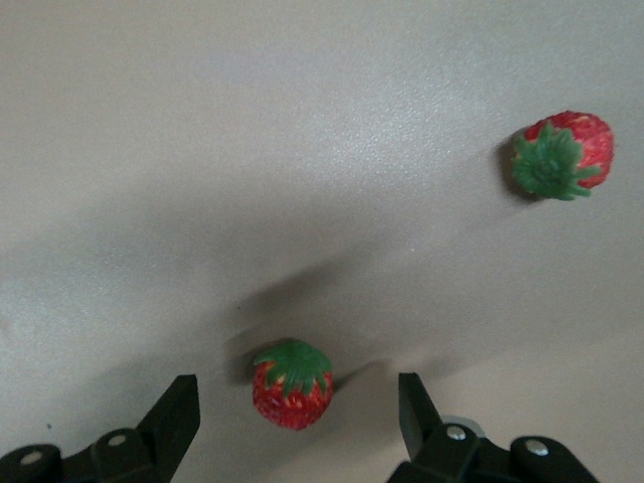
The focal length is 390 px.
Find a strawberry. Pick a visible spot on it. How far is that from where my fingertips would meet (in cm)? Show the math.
Where the fingertips would meet: pixel (298, 384), depth ≈ 16.4 cm
Strawberry: pixel (561, 160), depth ≈ 13.1 cm
Ahead = object depth - fingertip depth = 13.1 - 16.4 = -3.3 cm
Right of the fingertips ≈ 9.1 cm
Down from the fingertips ≈ -8.8 cm
Straight-line distance = sqrt(ahead^2 + right^2 + down^2) = sqrt((-3.3)^2 + 9.1^2 + (-8.8)^2) = 13.1 cm
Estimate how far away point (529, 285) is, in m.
0.16
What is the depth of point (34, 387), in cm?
16.2
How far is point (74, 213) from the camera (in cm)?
15.3
